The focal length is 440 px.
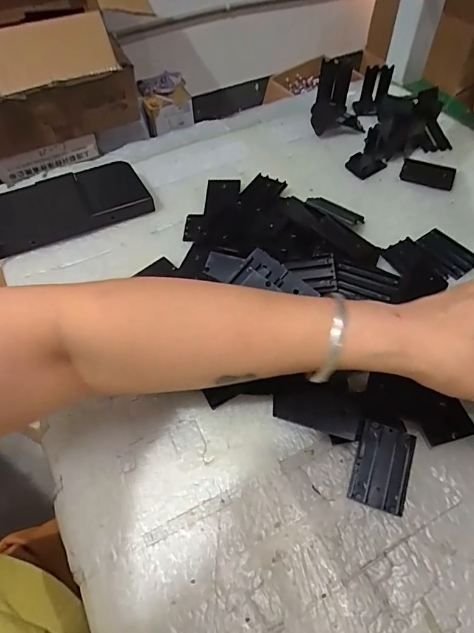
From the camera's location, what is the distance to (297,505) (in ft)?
0.95

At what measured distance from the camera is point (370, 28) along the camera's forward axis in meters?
1.73

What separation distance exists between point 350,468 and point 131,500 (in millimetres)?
150

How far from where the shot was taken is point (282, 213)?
16.53 inches

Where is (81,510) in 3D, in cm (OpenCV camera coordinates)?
(-10.4, 13.0, 29.3)

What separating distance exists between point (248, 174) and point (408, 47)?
11.63 inches

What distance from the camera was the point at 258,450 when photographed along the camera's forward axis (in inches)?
12.26

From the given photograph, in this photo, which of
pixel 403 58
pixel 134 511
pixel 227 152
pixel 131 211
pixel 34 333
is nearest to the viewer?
pixel 34 333

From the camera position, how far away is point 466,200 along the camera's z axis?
455 millimetres

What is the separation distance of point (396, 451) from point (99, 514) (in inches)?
8.11

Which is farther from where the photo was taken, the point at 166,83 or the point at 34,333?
the point at 166,83

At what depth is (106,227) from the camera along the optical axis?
17.56 inches

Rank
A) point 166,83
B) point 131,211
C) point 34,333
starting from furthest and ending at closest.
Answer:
point 166,83 → point 131,211 → point 34,333

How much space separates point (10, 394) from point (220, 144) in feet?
1.34

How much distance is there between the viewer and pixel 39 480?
3.574 ft

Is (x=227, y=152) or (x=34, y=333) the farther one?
(x=227, y=152)

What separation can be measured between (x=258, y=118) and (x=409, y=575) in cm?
50.2

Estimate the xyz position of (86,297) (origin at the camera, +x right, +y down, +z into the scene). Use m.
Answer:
(-0.083, -0.011, 0.242)

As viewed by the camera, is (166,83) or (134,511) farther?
(166,83)

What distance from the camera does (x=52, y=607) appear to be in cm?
34.6

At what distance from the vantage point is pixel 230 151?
1.696 ft

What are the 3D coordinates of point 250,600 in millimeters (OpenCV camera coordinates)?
(8, 170, 261)

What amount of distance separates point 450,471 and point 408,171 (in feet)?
1.05
